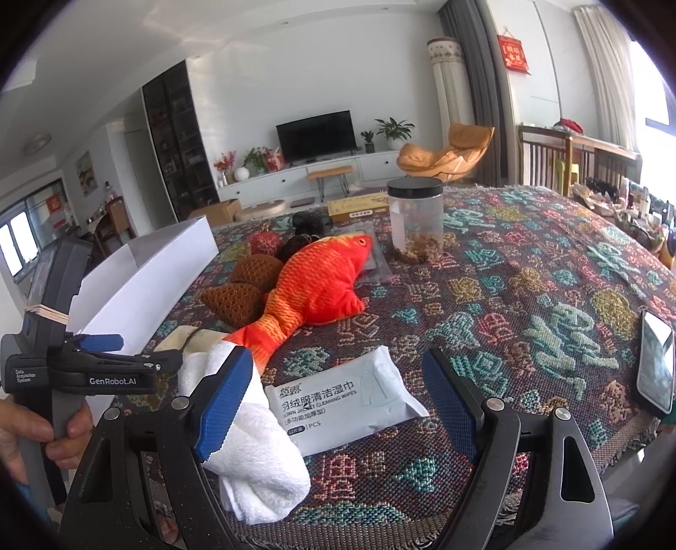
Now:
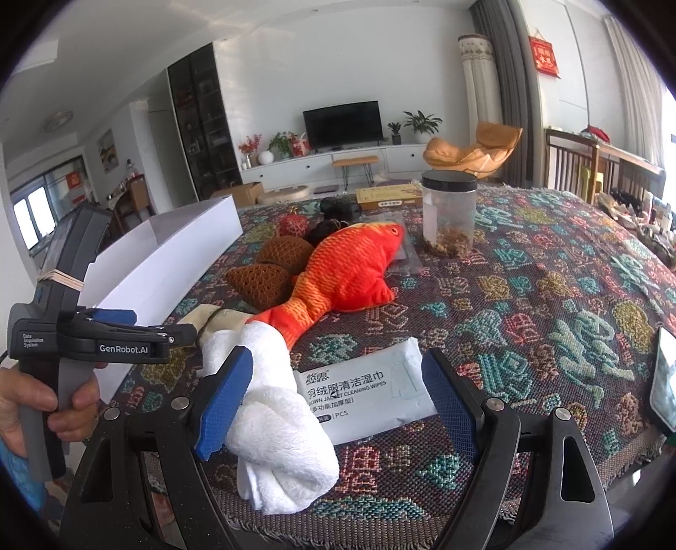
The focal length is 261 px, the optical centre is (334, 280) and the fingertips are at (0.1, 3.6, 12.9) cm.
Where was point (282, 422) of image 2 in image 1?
[244, 436]
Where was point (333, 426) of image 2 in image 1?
[307, 436]
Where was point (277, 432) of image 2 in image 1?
[239, 446]
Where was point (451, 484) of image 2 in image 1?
[428, 487]
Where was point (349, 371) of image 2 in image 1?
[321, 382]
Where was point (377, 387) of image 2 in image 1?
[348, 396]
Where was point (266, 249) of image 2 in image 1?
[238, 268]
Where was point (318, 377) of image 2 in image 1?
[291, 390]
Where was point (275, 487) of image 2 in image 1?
[251, 497]
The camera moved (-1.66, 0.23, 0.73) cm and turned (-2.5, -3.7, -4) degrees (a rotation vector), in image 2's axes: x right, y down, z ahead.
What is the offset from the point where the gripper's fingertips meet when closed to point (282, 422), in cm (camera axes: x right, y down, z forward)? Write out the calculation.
Same point in image 1: (244, 436)
Lens distortion: too large to triangulate
Estimated depth ≈ 13.0 cm
Right of the camera ≈ -2.9 cm
Down from the camera ≈ 8.0 cm
From the fingertips = (right, down, depth) - fingertips = (-2.9, 8.0, 13.0) - (0.1, 3.6, 12.9) = (-3.0, 4.4, 0.1) cm
Between the fingers? no
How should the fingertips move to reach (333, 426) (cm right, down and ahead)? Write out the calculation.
Same point in image 1: (307, 436)
Lens distortion: too large to triangulate
Estimated depth ≈ 17.2 cm
Right of the camera ≈ 0.0 cm
Down from the camera ≈ 10.8 cm
From the fingertips = (right, down, depth) - fingertips = (0.0, 10.8, 17.2) - (0.1, 3.6, 12.9) = (-0.1, 7.2, 4.3) cm
Between the fingers? no
